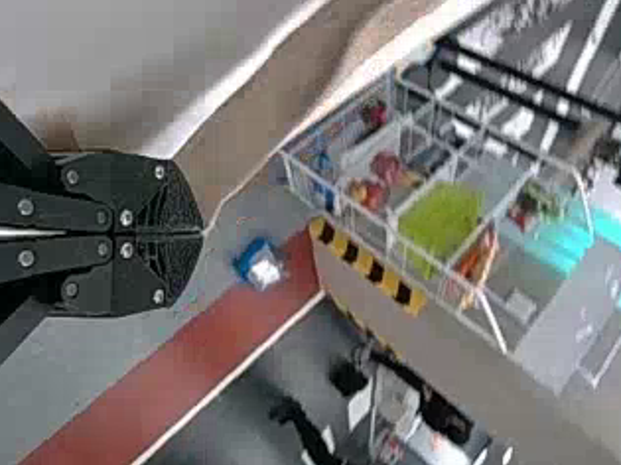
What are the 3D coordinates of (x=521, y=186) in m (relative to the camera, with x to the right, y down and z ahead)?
(0.845, -0.186, 1.646)

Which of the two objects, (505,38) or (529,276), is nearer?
(529,276)

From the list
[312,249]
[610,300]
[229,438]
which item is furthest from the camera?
[229,438]

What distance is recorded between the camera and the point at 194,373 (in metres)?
2.590

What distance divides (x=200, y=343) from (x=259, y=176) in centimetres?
106.7

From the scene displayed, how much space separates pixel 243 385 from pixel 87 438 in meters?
1.162

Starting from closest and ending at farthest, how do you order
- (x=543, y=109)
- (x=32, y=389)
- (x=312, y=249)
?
(x=32, y=389)
(x=543, y=109)
(x=312, y=249)

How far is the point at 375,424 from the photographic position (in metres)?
8.166

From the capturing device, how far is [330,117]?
81.80 inches

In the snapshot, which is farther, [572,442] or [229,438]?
[229,438]

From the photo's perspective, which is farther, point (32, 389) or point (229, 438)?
point (229, 438)

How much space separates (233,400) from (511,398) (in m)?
2.009

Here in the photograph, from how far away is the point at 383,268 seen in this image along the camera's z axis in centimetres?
231.2

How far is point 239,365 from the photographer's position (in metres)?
2.959

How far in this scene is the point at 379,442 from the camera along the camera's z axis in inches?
333.92

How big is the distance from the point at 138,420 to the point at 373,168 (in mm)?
1904

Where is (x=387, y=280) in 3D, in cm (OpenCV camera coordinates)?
(41.8, 26.1, 228.8)

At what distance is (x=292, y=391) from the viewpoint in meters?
4.066

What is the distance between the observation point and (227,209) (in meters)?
1.959

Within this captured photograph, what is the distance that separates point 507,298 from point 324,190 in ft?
3.723

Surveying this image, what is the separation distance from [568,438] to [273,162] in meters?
1.836

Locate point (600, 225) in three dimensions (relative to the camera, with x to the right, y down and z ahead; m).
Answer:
(1.724, -0.041, 2.399)

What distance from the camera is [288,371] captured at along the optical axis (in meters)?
3.690
